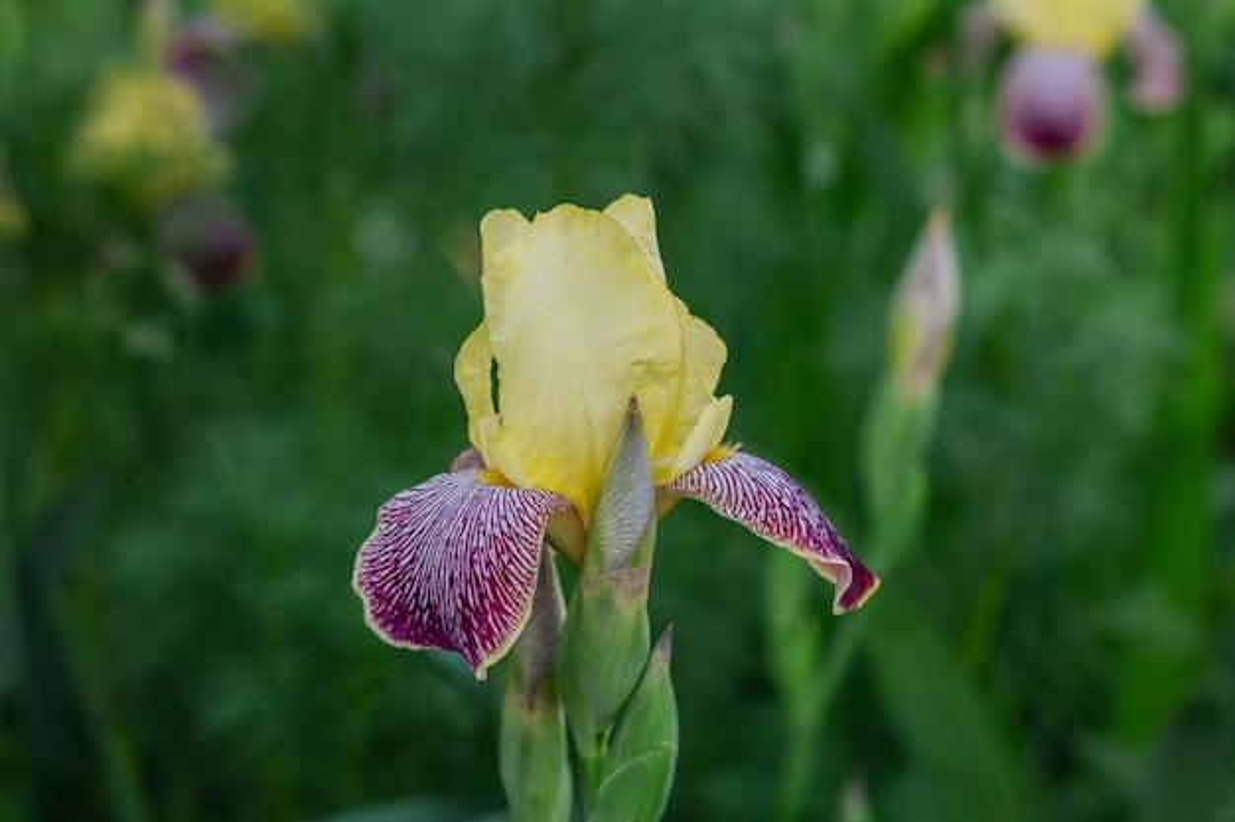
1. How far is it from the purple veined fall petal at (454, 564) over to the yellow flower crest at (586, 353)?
0.048 m.
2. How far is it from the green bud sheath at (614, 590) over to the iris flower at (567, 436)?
0.029 m.
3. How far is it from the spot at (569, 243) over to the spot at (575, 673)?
0.078 m.
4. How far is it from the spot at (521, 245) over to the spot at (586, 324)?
0.018 m.
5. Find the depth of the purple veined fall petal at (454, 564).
0.402 m.
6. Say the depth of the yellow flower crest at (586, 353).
0.425 m.
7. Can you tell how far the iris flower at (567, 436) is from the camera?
0.429 m.
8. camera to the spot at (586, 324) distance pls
0.423 m.
